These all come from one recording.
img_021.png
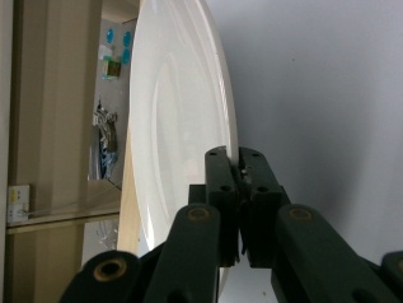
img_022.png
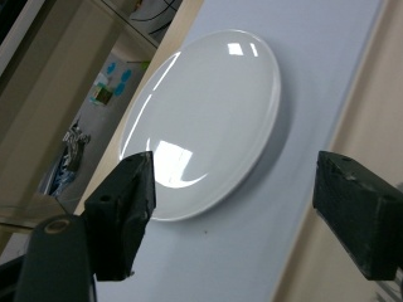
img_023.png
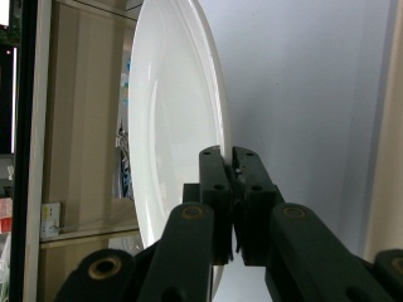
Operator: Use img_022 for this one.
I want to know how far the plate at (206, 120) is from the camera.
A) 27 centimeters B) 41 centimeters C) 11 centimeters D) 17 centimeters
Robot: A) 27 centimeters
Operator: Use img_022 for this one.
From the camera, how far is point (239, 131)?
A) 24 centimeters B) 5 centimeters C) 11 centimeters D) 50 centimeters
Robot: A) 24 centimeters
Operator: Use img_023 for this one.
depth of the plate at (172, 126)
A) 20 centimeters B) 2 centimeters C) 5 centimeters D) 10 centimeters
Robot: A) 20 centimeters
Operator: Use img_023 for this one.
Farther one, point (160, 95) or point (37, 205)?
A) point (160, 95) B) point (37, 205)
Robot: B) point (37, 205)
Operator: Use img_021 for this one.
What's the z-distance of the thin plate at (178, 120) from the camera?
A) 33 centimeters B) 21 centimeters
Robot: B) 21 centimeters
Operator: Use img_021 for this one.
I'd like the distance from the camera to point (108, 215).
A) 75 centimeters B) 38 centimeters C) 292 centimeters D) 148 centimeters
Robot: D) 148 centimeters
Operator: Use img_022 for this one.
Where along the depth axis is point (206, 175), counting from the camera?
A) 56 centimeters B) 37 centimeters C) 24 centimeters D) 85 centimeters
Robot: C) 24 centimeters
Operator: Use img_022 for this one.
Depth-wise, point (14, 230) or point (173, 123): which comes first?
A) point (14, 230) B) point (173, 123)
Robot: B) point (173, 123)
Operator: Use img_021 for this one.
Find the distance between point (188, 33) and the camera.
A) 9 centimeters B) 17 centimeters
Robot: B) 17 centimeters
